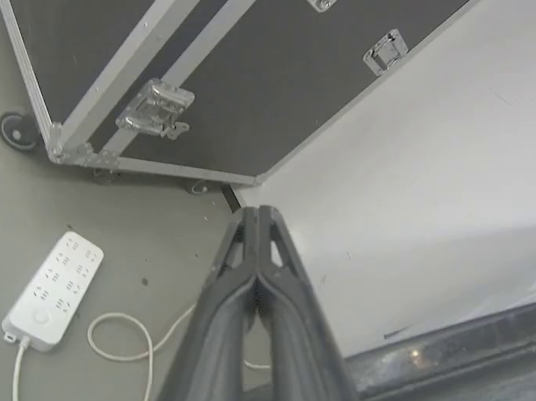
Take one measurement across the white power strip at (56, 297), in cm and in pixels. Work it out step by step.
Actual span: about 9.7 cm
Endpoints: (31, 280), (75, 310)
Apparent span = sqrt((75 - 31)^2 + (310 - 280)^2) = 53 px
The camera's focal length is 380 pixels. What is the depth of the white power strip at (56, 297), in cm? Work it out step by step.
Distance = focal length * actual span / apparent span = 380 * 9.7 / 53 = 69.5 cm
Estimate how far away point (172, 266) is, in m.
1.005
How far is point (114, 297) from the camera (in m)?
0.822
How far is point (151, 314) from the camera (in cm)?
85.9
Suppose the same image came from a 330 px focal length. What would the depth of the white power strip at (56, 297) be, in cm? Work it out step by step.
Distance = focal length * actual span / apparent span = 330 * 9.7 / 53 = 60.4 cm
